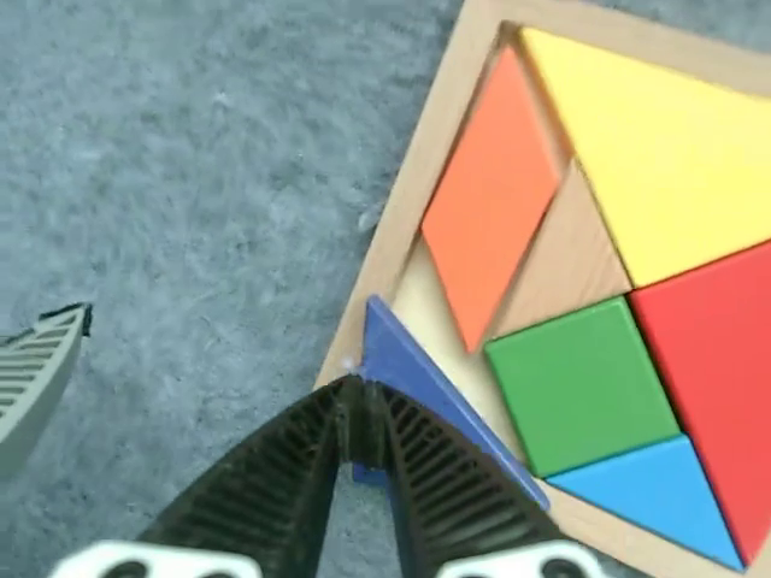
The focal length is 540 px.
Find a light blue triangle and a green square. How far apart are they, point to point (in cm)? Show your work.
Light blue triangle: at (651, 488), depth ~ 12.5 cm
Green square: at (581, 383), depth ~ 12.7 cm
Offset across the image ~ 2.8 cm
Depth offset = 12.7 - 12.5 = 0.2 cm
Total distance = sqrt(offset across the image**2 + depth offset**2) = sqrt(2.8**2 + 0.2**2) = 2.8 cm
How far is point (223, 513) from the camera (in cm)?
8.2
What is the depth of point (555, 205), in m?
0.129
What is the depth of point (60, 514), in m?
0.170
